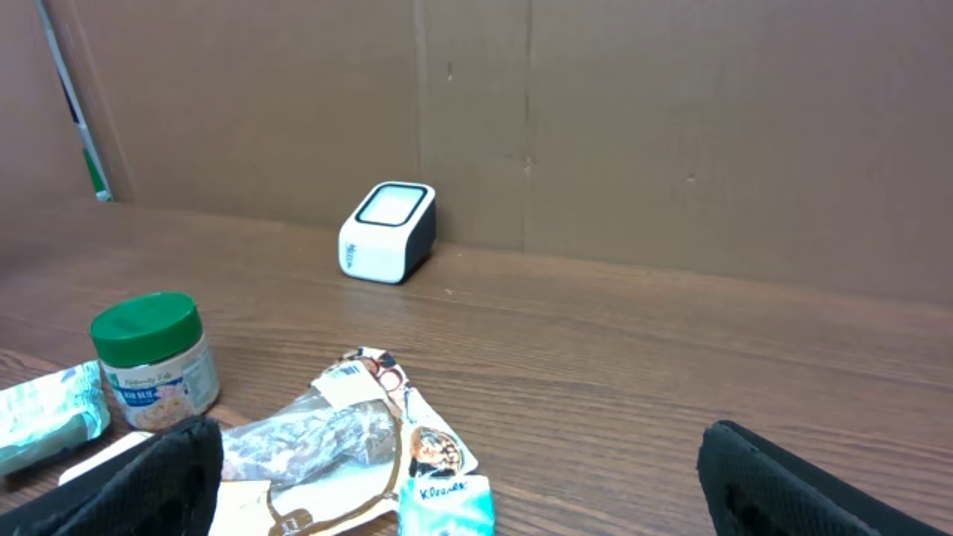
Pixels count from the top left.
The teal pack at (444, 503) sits eight inches from the gripper's fingertips.
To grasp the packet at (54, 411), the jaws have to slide left.
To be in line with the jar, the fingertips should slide nine inches left.
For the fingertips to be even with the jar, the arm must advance eight inches.
